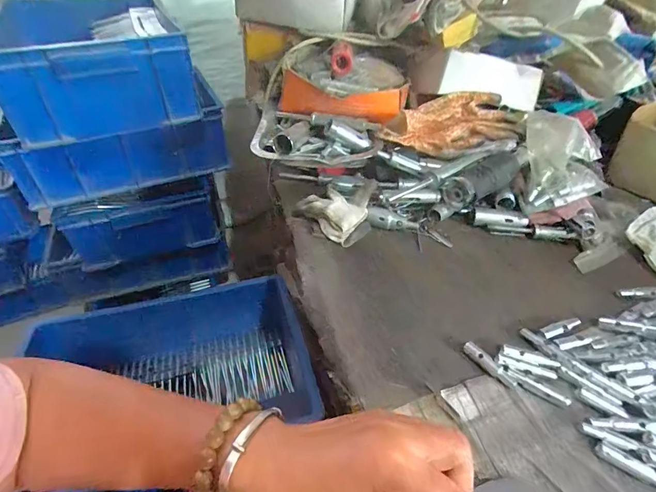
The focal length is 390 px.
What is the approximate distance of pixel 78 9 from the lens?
28.98 inches

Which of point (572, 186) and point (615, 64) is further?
point (615, 64)

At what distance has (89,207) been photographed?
74.0 cm

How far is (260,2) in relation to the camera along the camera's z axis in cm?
68.2

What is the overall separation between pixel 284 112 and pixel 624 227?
484 millimetres

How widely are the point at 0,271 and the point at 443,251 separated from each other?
3.234 ft

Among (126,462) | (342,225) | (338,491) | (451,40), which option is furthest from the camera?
(451,40)

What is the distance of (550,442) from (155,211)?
29.38 inches

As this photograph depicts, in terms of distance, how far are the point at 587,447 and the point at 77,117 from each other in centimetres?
75.0

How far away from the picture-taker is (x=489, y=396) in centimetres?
33.4

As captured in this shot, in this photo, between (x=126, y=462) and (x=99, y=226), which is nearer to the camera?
(x=126, y=462)

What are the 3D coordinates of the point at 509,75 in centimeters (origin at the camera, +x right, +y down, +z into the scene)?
(27.4, -25.8, 58.4)

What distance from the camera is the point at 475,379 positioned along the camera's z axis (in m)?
0.345

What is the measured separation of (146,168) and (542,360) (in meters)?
0.704

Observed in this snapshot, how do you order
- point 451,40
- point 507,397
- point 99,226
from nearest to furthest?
point 507,397 < point 451,40 < point 99,226

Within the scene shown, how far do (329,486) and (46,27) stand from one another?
1035 mm

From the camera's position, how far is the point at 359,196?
0.492 metres

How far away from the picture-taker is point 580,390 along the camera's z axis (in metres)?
0.336

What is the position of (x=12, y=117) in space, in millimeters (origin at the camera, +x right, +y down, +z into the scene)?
(-469, -191, 575)

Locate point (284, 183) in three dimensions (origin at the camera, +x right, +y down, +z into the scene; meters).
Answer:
(-0.063, -0.092, 0.570)

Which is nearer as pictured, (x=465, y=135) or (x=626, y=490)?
(x=626, y=490)

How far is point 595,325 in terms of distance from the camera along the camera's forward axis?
395 mm

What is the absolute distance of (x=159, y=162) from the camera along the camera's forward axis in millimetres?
729
